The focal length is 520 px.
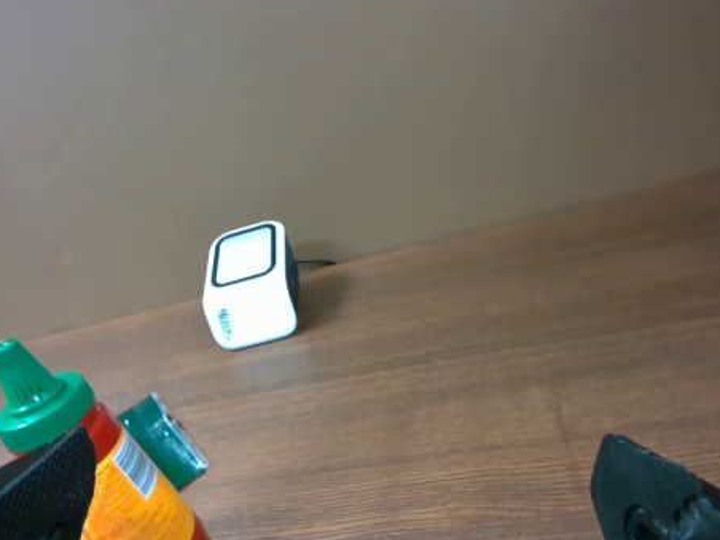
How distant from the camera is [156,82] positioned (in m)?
0.55

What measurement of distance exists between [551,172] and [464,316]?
0.22 m

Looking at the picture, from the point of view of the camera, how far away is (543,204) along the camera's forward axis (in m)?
0.59

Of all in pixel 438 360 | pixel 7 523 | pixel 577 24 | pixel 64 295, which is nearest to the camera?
pixel 7 523

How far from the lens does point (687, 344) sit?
355 mm

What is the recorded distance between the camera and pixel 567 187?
0.58m

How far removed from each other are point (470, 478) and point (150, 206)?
1.608 feet

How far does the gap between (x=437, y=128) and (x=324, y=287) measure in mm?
217

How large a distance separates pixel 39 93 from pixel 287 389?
44.2 cm

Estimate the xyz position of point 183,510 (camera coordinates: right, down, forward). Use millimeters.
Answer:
(-92, 125, 265)

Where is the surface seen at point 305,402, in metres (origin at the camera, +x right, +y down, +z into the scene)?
(-0.045, 0.108, 0.421)

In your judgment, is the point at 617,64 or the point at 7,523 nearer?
the point at 7,523

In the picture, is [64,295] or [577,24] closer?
[577,24]

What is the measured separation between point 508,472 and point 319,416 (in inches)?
5.96

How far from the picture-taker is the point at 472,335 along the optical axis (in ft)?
1.43

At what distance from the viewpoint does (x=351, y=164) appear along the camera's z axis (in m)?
0.58

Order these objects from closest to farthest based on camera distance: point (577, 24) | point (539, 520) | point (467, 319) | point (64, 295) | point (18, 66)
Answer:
point (539, 520)
point (467, 319)
point (577, 24)
point (18, 66)
point (64, 295)

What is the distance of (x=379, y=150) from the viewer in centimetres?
57.6

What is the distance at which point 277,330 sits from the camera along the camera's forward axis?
0.52 metres

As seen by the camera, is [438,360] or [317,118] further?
[317,118]

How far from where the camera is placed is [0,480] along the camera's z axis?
0.230ft

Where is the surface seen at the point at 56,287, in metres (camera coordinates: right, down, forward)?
(-0.410, 0.024, 0.682)

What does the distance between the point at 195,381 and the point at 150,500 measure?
25.8cm
